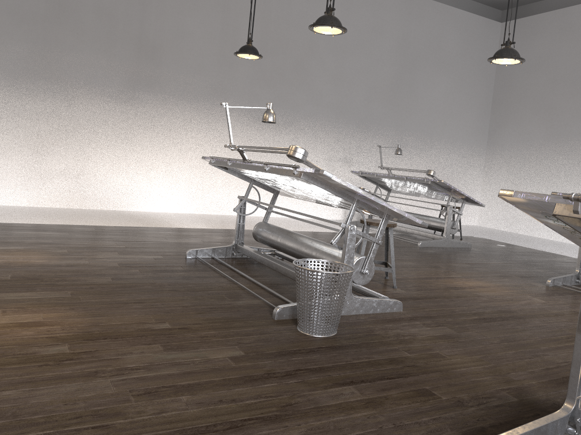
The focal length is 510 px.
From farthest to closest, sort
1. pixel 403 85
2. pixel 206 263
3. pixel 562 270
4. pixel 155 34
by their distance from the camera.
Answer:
pixel 403 85
pixel 155 34
pixel 562 270
pixel 206 263

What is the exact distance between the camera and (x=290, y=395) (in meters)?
2.10

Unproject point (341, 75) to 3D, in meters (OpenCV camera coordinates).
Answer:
(0.90, -2.52, 8.92)

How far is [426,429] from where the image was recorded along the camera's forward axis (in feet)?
6.34

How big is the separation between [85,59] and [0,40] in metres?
1.03

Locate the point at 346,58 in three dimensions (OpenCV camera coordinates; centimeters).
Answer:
(99, -283, 892)

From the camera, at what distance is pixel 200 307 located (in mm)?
3136

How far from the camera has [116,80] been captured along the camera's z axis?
7.14 metres

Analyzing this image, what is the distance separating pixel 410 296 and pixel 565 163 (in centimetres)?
698

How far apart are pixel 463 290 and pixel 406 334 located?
1.57 m

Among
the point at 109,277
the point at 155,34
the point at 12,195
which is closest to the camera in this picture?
the point at 109,277

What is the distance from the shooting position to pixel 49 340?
238 centimetres

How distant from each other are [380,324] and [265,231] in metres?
1.64

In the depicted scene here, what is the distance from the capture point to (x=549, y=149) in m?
9.66

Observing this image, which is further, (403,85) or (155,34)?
(403,85)

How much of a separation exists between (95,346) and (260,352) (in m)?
0.77

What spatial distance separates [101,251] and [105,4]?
4.17m

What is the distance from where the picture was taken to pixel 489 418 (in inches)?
81.8

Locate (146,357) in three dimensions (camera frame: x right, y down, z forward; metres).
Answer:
(-0.64, 0.63, 2.32)

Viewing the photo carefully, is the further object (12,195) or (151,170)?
(151,170)

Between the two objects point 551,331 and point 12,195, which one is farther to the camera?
point 12,195

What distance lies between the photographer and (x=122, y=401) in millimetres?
1903

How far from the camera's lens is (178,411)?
1.88 m
